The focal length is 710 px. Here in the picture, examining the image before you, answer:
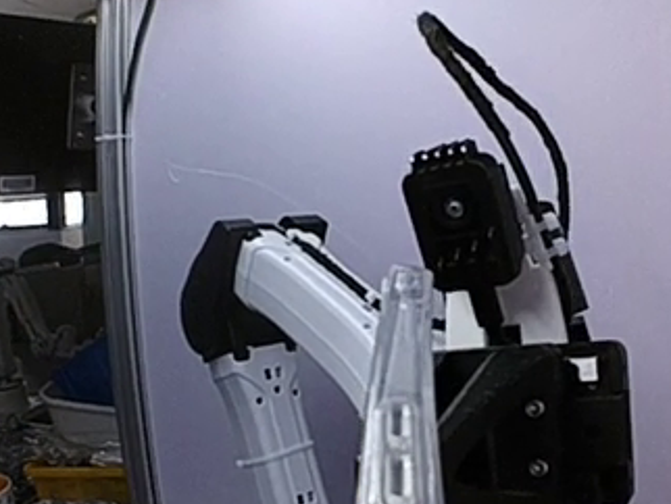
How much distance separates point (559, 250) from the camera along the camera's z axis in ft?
1.084

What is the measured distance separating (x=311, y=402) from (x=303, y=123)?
29.3 centimetres

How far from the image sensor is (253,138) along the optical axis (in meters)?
0.740

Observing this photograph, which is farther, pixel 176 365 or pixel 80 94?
pixel 80 94

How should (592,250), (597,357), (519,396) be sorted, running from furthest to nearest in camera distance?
1. (592,250)
2. (597,357)
3. (519,396)

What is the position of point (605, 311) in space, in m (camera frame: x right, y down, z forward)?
(0.277, 0.059, 0.691)

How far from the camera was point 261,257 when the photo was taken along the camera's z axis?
500 millimetres

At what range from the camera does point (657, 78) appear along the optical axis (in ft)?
2.168

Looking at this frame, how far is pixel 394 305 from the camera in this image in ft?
0.472

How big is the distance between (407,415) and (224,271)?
0.432m

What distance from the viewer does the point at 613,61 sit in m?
0.667

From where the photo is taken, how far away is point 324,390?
2.422 feet

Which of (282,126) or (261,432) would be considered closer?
(261,432)

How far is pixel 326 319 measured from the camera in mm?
454

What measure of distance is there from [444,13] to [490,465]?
0.564 m

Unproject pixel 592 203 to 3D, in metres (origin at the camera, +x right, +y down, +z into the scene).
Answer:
(0.259, -0.052, 0.684)

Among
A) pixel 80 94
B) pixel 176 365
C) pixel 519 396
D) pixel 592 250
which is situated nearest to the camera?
pixel 519 396

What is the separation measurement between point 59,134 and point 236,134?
277 millimetres

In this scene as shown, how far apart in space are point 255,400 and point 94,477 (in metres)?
0.532

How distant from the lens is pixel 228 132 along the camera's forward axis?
0.744 m

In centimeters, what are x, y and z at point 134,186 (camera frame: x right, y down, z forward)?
(-22.4, -7.5, 77.0)

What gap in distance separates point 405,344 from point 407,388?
0.051 feet

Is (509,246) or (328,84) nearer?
(509,246)
